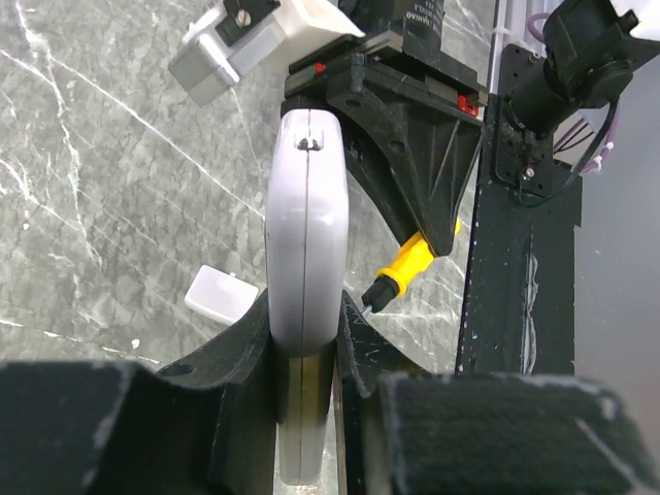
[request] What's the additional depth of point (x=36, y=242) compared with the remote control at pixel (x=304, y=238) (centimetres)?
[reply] 22.0
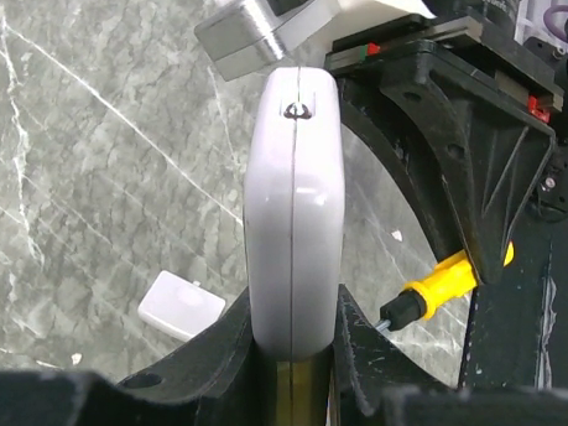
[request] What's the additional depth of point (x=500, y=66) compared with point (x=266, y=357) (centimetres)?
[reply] 9.8
